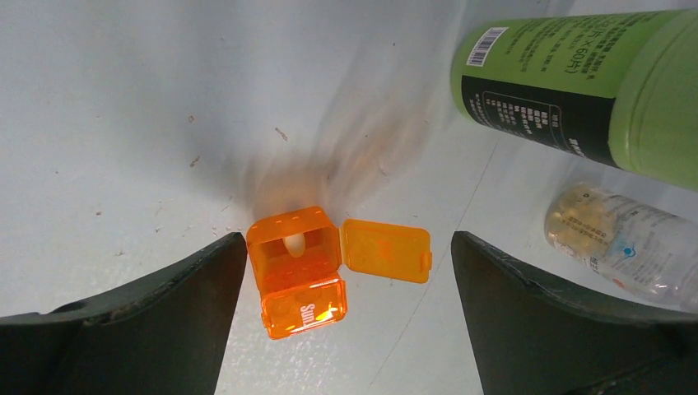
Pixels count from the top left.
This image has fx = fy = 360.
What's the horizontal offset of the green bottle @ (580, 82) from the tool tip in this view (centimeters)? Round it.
Right 7 centimeters
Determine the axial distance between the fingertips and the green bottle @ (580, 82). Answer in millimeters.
18 millimeters
